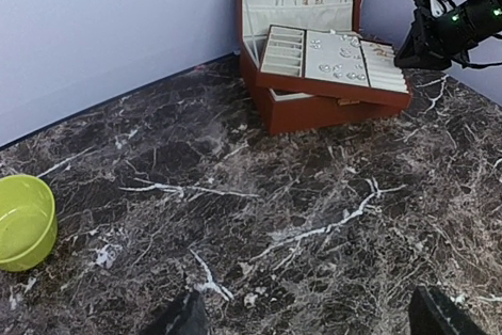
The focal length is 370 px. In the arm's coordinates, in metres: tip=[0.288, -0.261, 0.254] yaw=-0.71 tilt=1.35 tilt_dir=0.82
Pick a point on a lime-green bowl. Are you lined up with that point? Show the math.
Lime-green bowl: at (13, 214)
Spot straight below the gripper: below the picture
Error right in the picture ≈ -0.301 m
Error up in the picture ≈ 0.145 m
Picture right, in the arm's axes = (cos(yaw), sin(yaw)) = (cos(-0.71), sin(-0.71)) = (0.758, -0.652)
Picture up, in the arm's axes = (-sin(yaw), cos(yaw)) = (0.652, 0.758)
Move = error right * picture right + error up * picture up = -0.301 * (0.758, -0.652) + 0.145 * (0.652, 0.758) = (-0.134, 0.306) m
Target = tip + move = (0.288, -0.261) + (-0.134, 0.306) = (0.154, 0.045) m
Length of the move = sqrt((-0.134)^2 + 0.306^2) = 0.334 m
Lined up (within 0.02 m)? 0.334 >= 0.02, so no
